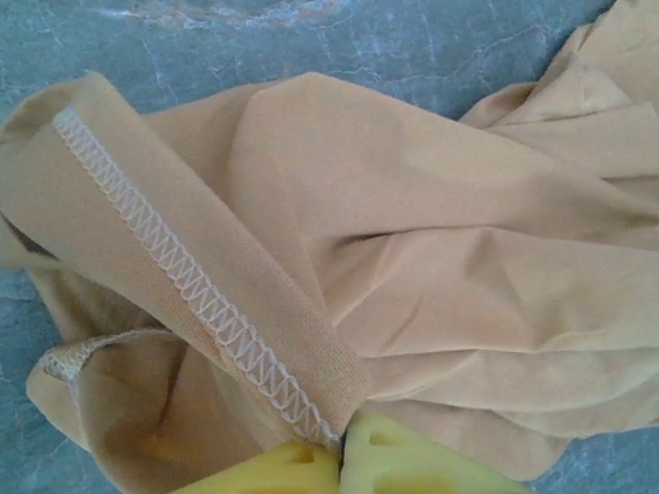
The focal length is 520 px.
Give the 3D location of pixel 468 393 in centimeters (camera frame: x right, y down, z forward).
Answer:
(6.1, 6.4, 22.4)

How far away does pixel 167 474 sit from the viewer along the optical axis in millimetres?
146

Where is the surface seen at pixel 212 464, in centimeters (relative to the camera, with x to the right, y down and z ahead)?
(-3.3, 6.2, 14.6)

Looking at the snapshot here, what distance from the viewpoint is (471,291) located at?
226mm

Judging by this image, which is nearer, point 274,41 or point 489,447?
point 274,41

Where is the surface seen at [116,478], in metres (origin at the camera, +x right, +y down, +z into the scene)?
(-0.060, 0.066, 0.146)

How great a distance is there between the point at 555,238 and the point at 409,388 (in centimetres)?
10.7

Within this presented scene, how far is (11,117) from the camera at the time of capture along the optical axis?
0.163 m

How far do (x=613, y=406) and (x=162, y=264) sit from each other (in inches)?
10.63

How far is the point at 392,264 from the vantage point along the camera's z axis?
8.13 inches

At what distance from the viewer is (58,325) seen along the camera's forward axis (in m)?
0.170

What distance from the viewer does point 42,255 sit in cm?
16.1

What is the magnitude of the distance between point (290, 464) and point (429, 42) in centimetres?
22.1

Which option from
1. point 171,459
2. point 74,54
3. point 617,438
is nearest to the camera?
point 171,459

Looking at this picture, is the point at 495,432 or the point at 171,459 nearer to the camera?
the point at 171,459

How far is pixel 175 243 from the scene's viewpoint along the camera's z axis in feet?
0.335

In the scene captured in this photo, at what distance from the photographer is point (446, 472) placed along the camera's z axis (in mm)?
68

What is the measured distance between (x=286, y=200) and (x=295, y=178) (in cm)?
2.2

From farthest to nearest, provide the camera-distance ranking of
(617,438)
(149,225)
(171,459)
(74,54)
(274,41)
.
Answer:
1. (617,438)
2. (274,41)
3. (74,54)
4. (171,459)
5. (149,225)

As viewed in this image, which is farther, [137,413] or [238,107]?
[238,107]

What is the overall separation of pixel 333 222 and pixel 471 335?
7.8cm

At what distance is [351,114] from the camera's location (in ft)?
0.648

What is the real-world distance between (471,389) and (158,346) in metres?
0.134
